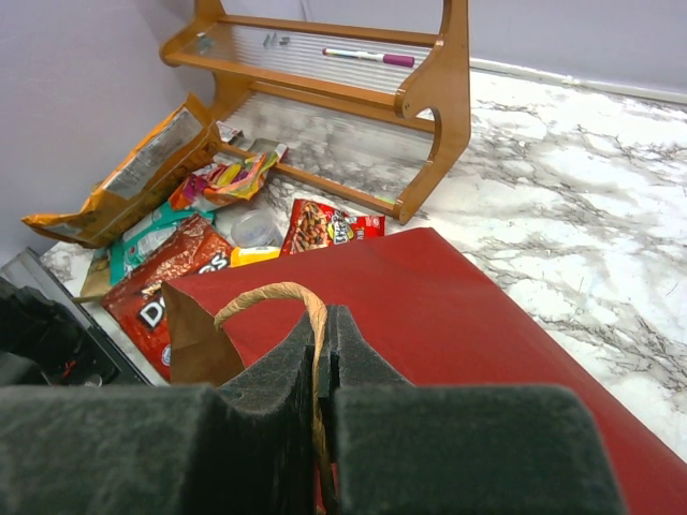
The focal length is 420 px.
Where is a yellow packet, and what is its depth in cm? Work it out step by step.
Location: (185, 144)
Endpoints: (56, 238), (214, 121)
Size in pixels = √((214 - 56)² + (238 - 121)²) = 197 px
True size ≈ 27.1 cm
Distance from the camera = focal length × true size / size in pixels = 420 × 27.1 / 197 = 57.8 cm
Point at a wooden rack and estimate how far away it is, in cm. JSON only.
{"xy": [437, 85], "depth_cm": 48.8}
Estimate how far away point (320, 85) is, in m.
0.519
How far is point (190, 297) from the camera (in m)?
0.261
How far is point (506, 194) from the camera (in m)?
0.550
